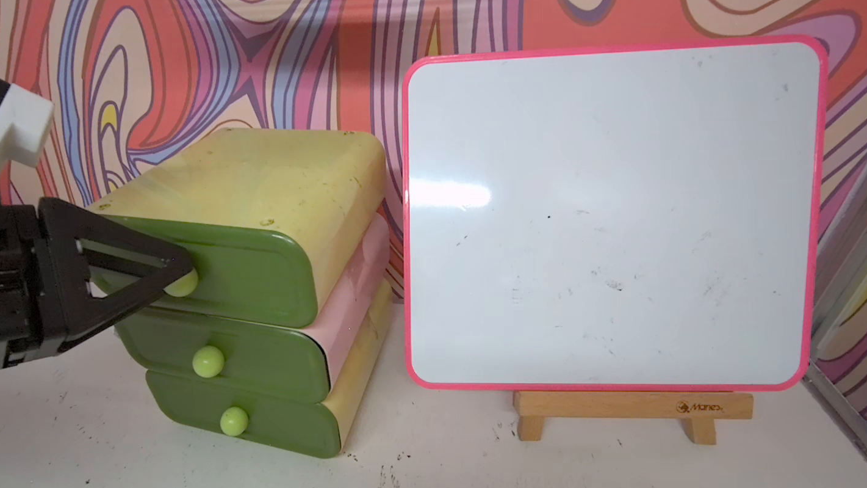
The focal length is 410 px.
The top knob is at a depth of 11.3 inches.
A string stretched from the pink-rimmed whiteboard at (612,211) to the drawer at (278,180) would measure 11.3 inches.
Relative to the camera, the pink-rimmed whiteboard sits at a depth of 14.2 inches.
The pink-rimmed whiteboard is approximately 13.7 inches in width.
